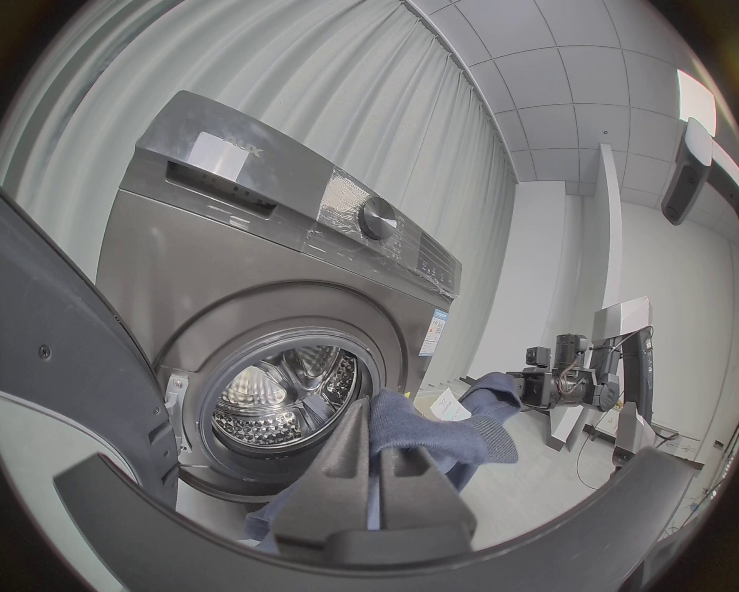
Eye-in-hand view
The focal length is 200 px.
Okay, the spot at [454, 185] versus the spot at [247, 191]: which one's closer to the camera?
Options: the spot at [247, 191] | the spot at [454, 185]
the spot at [247, 191]
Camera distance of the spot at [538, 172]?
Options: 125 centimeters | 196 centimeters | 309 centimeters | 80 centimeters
196 centimeters
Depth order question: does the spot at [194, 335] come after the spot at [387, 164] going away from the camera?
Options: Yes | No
No
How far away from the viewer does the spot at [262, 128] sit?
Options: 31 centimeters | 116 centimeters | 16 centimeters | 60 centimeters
16 centimeters
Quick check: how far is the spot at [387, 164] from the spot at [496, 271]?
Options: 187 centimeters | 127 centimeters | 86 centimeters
187 centimeters
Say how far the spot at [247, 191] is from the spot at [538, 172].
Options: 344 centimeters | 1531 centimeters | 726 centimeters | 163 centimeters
344 centimeters
